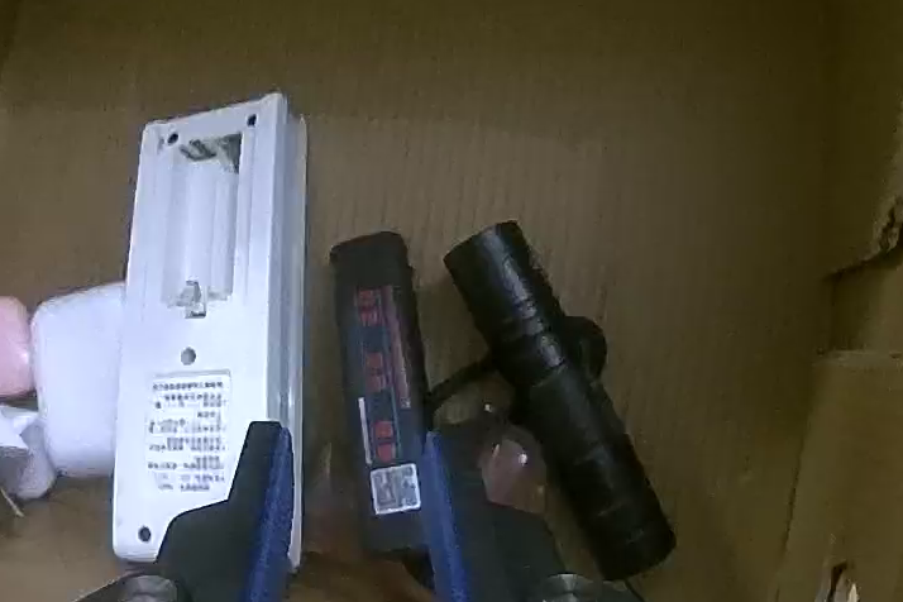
1. Would a person facing the camera see the black battery at column 377, row 373 to the left of the black flashlight?
no
2. Which side of the white remote would you tap to send it toward the middle of the picture, left or right?
left
3. False or true: from the camera, it is false that the black flashlight is right of the white remote?
false
